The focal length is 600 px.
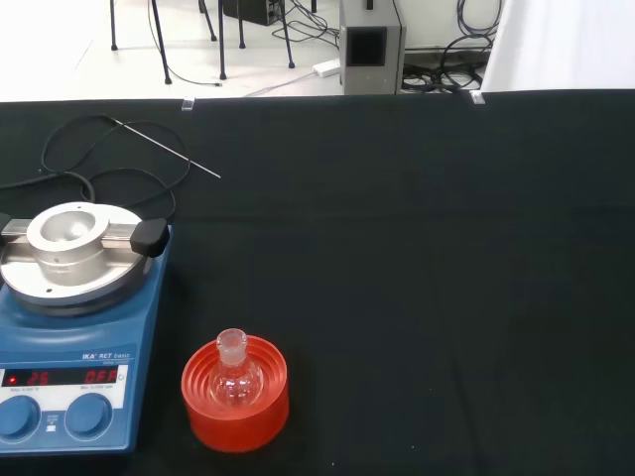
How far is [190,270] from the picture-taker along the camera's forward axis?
0.714 metres

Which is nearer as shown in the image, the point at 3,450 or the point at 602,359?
the point at 3,450

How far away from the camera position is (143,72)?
8.221 ft

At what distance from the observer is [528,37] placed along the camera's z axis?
177.4cm

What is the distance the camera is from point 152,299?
60.4cm

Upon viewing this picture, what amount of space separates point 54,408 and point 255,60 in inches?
88.88

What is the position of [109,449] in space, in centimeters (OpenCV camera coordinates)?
(-17.9, 17.9, 51.9)

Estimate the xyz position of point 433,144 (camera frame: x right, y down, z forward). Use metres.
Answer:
(0.172, -0.145, 0.926)

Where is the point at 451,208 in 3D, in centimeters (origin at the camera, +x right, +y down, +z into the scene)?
(17.5, -4.0, 80.5)

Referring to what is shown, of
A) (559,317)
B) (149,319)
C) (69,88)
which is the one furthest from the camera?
(69,88)

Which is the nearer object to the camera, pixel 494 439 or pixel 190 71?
pixel 494 439

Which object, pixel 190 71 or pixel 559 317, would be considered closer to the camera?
pixel 559 317

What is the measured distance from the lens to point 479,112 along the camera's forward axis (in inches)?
39.42

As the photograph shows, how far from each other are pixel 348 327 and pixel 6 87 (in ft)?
7.414

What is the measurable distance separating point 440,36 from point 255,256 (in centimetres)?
202.3

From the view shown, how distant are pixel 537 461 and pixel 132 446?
35.1 cm

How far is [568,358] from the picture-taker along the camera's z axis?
0.619 metres

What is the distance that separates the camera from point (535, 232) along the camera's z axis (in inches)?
30.27

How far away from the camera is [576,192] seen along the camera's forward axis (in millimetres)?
833

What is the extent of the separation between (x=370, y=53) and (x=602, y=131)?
1.252m

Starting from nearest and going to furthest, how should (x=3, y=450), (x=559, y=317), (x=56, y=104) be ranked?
(x=3, y=450), (x=559, y=317), (x=56, y=104)

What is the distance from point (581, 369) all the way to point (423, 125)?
0.486 m

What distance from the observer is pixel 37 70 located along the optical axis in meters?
2.508
